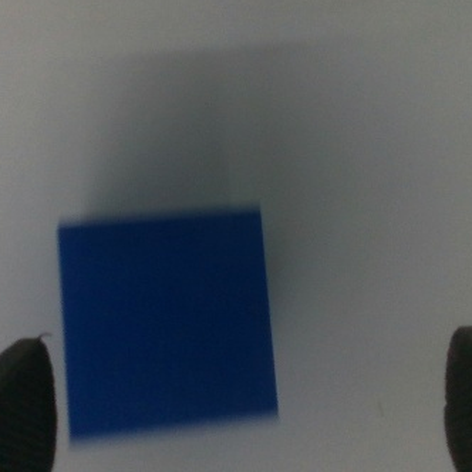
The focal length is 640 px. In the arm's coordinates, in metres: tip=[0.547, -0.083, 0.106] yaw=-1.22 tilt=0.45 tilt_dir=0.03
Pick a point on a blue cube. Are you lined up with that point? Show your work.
Blue cube: at (168, 316)
Going straight down, the gripper lands at: (225, 342)
Offset right in the image ≈ -0.014 m
Offset up in the image ≈ 0.007 m
Image right, in the arm's axes = (cos(yaw), sin(yaw)) = (cos(-1.22), sin(-1.22)) = (0.344, -0.939)
Image up, in the arm's axes = (-sin(yaw), cos(yaw)) = (0.939, 0.344)
Move = offset right × image right + offset up × image up = -0.014 × (0.344, -0.939) + 0.007 × (0.939, 0.344) = (0.002, 0.016) m
Goal = tip + move = (0.547, -0.083) + (0.002, 0.016) = (0.549, -0.067) m
Length of the move = √(0.002² + 0.016²) = 0.016 m
Lined up (within 0.02 m)? 0.016 < 0.02, so yes
